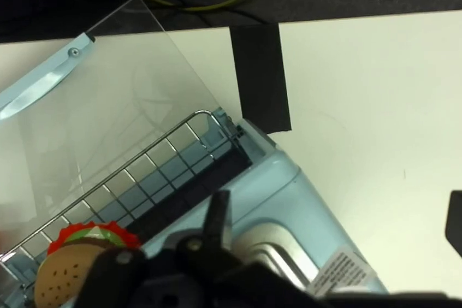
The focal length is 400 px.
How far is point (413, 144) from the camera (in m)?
0.459
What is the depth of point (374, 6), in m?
1.142
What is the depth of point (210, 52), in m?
0.397
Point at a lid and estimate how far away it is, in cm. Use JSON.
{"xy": [106, 95], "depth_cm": 39.0}
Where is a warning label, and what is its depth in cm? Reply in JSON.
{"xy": [346, 270], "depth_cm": 19.1}
